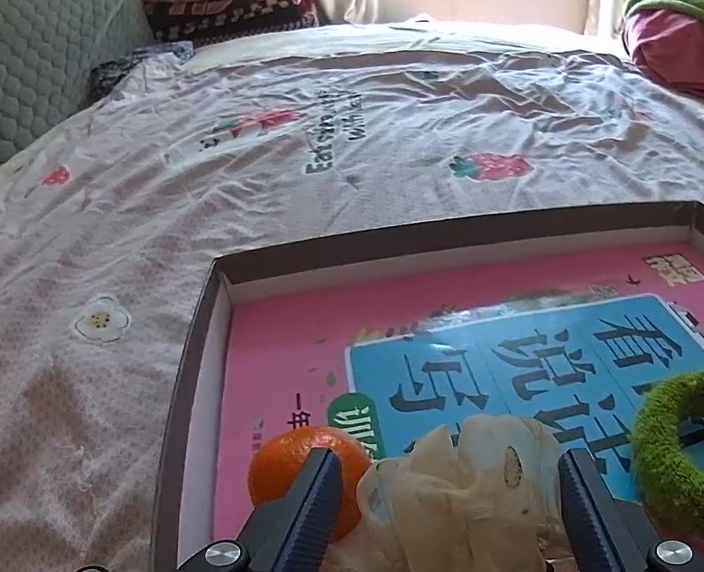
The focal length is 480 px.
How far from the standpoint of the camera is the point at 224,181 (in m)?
0.394

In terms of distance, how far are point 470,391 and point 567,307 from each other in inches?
3.06

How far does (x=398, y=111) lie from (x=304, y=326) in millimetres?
356

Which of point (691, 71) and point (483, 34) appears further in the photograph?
point (483, 34)

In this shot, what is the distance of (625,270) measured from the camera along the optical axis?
0.246 meters

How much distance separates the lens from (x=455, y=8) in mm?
2432

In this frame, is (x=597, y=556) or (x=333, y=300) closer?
(x=597, y=556)

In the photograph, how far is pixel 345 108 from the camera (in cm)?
53.1

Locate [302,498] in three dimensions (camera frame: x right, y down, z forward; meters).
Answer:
(-0.011, 0.043, 0.092)

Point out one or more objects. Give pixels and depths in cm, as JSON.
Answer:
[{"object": "bag", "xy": [461, 550], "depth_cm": 9.2}]

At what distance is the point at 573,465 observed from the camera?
0.092 metres

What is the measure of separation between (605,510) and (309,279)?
203 mm

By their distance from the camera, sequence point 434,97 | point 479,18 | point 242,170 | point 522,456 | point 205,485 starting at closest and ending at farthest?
point 522,456
point 205,485
point 242,170
point 434,97
point 479,18

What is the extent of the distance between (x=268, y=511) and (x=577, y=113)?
1.862 feet

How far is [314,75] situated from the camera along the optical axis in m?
0.682

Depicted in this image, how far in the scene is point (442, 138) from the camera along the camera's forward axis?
0.442 m

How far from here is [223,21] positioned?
1.557 m

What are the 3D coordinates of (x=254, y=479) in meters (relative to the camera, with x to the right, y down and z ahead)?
(-0.032, 0.058, 0.141)
